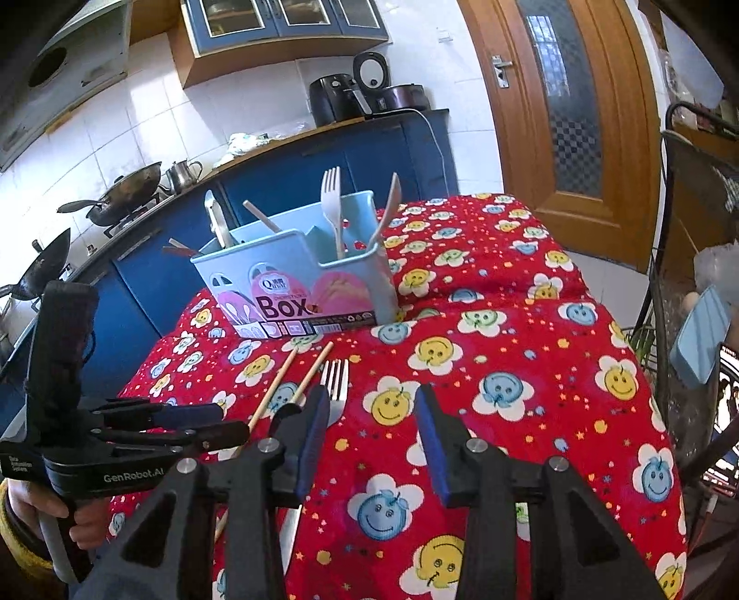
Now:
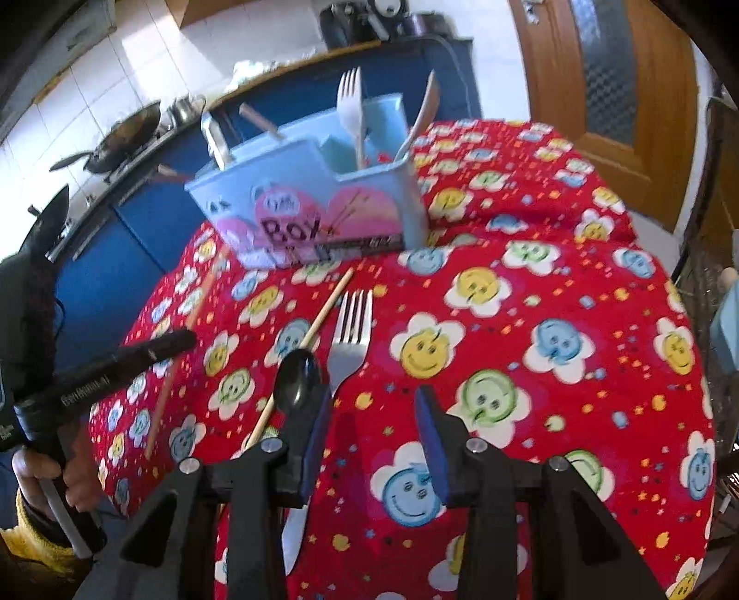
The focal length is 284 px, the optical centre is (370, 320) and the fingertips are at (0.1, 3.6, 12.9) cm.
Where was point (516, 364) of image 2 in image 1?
[465, 410]
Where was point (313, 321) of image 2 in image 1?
[300, 384]
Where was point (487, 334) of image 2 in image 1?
[441, 388]
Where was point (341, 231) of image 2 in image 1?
[323, 309]
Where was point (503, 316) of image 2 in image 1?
[455, 373]
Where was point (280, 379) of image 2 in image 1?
[273, 427]
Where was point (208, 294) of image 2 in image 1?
[207, 357]
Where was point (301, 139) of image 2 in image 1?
[291, 232]
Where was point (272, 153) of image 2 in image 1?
[267, 241]
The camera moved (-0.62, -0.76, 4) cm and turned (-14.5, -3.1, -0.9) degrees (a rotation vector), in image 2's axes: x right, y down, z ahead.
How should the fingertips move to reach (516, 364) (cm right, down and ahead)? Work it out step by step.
Same point in image 1: (465, 410)
Lens distortion: too large to triangulate
Estimated depth ≈ 12.7 cm
Right of the camera ≈ 7.3 cm
Down from the camera ≈ 2.2 cm
Offset = (right, down, depth) - fingertips = (7.3, 2.2, 12.7) - (0.1, 3.6, 12.9) = (7.2, -1.4, -0.2) cm
Would the fingertips close on that exact spot? no
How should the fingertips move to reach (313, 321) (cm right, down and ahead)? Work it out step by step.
Same point in image 1: (300, 384)
Lens distortion: too large to triangulate
Estimated depth ≈ 17.9 cm
Right of the camera = (x - centre x) · depth / focal length = (313 - 370) · 17.9 / 284 = -3.6 cm
Down from the camera = (y - centre y) · depth / focal length = (321 - 320) · 17.9 / 284 = 0.1 cm
Offset = (right, down, depth) - fingertips = (-3.6, 0.1, 17.9) - (0.1, 3.6, 12.9) = (-3.7, -3.5, 5.0) cm
Would the fingertips close on that exact spot? no
